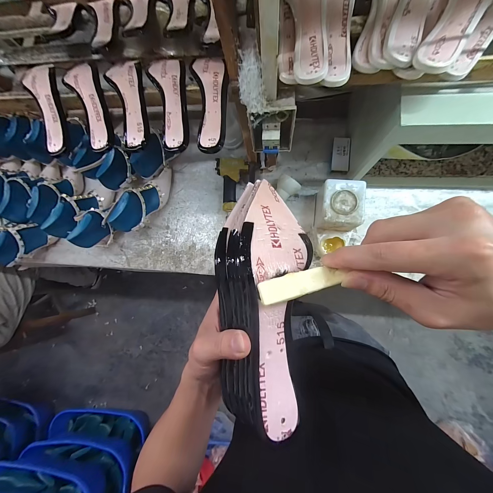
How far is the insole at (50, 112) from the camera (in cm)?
42.9
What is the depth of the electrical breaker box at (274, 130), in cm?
43.4
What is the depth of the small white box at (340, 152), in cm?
65.0
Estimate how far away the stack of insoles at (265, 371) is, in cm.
19.8
